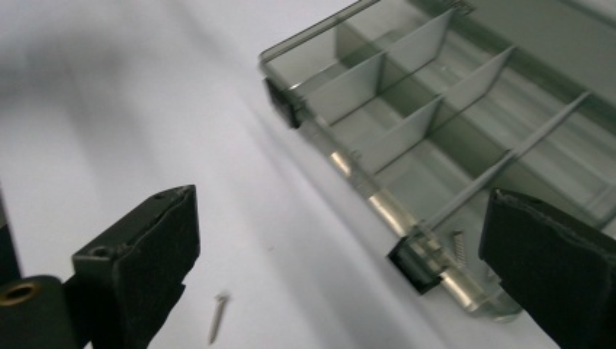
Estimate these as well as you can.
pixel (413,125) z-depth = 0.18 m
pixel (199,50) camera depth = 0.28 m
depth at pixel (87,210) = 0.21 m
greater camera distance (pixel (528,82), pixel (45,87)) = pixel (45,87)
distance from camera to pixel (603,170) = 0.19 m
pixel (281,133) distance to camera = 0.23 m
